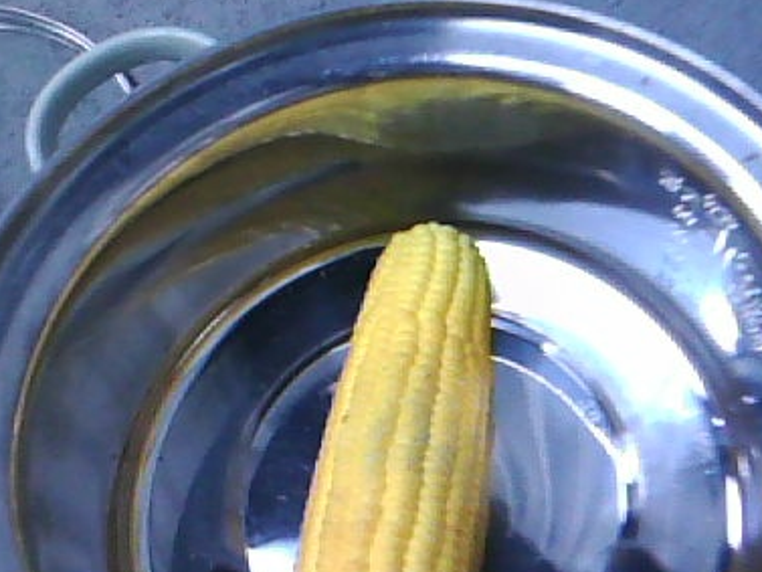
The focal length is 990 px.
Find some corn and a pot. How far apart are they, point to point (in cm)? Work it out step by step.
Corn: pixel (395, 528), depth: about 25.3 cm
Pot: pixel (712, 401), depth: about 27.7 cm
Gap across the image: about 9.3 cm
Depth gap = 27.7 - 25.3 = 2.4 cm
Total distance = sqrt(gap across the image^2 + depth gap^2) = sqrt(9.3^2 + 2.4^2) = 9.6 cm
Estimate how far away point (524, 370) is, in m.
0.328
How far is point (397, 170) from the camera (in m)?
0.314
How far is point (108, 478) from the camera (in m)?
0.292
